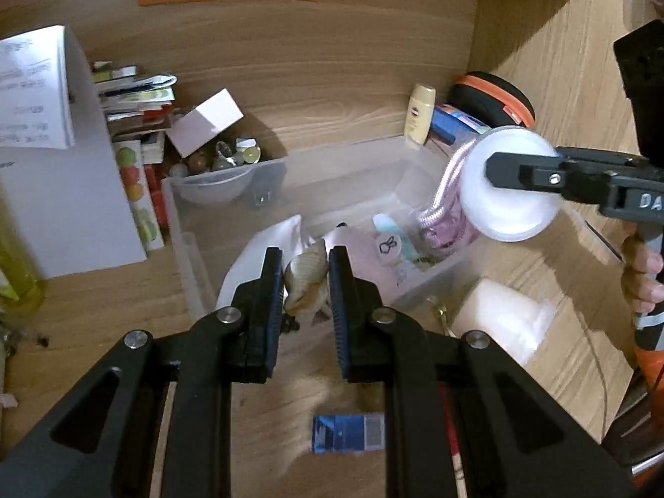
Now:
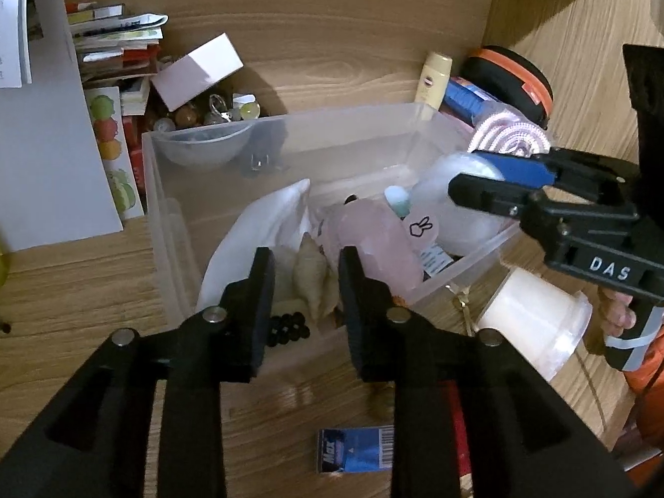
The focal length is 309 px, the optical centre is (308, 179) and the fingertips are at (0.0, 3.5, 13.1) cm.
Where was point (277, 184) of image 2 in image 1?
[279, 216]
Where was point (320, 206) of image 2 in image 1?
[315, 235]
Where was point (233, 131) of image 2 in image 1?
[237, 173]
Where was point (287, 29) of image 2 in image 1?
[283, 77]
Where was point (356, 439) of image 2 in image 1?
[344, 424]
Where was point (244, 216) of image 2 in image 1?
[250, 244]
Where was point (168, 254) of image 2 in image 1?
[187, 278]
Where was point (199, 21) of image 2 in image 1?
[204, 74]
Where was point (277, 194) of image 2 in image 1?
[278, 225]
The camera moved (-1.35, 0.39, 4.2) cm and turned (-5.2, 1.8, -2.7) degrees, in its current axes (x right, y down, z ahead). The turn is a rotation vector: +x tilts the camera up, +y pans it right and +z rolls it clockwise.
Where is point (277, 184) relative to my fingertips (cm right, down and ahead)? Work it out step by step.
Match in image 1: (279, 216)
Lens distortion: small
Without the rotation = (279, 216) rotated by (5.2, -1.8, 2.7) degrees = (268, 186)
Parallax in x = 268 - 277 = -9 px, too small to triangulate
Depth by eye ≈ 26.1 cm
Right of the camera = (x - centre x) · depth / focal length = (277 - 308) · 26.1 / 309 = -2.6 cm
Down from the camera = (y - centre y) · depth / focal length = (184 - 179) · 26.1 / 309 = 0.4 cm
Offset = (right, down, depth) - fingertips = (-2.6, 0.4, 26.1) - (0.0, 3.5, 13.1) = (-2.6, -3.1, 13.0) cm
Would the fingertips close on that exact spot? no
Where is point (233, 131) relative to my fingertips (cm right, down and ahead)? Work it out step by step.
Match in image 1: (237, 173)
Lens distortion: too large to triangulate
Depth by eye ≈ 20.8 cm
Right of the camera ≈ -5.2 cm
Down from the camera ≈ -3.3 cm
Offset = (right, down, depth) - fingertips = (-5.2, -3.3, 20.8) - (0.0, 3.5, 13.1) = (-5.2, -6.8, 7.7) cm
Would the fingertips close on that exact spot? no
